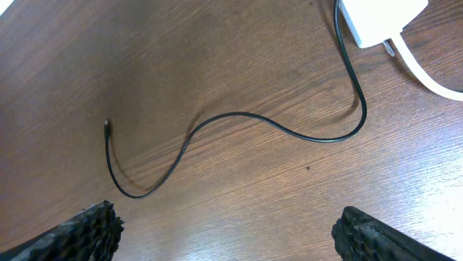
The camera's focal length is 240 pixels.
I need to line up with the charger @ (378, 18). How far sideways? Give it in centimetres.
right 15.2 centimetres
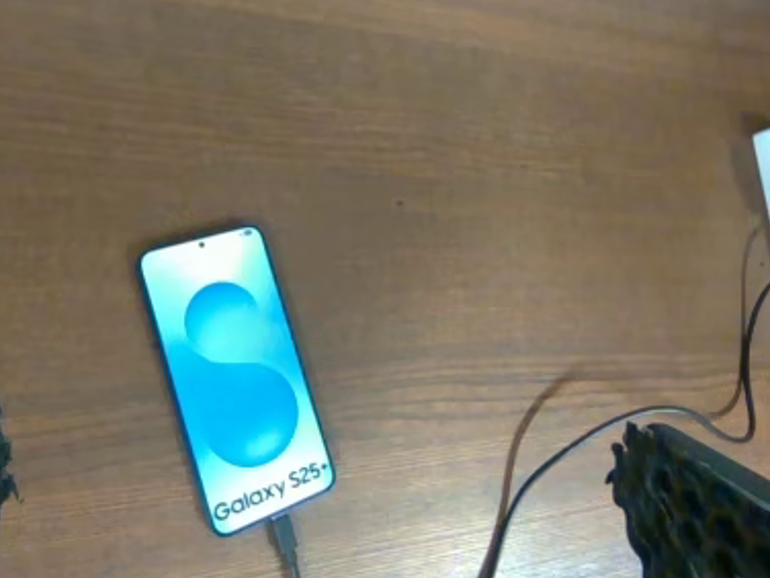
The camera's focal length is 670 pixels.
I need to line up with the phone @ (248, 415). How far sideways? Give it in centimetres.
left 4.1 centimetres
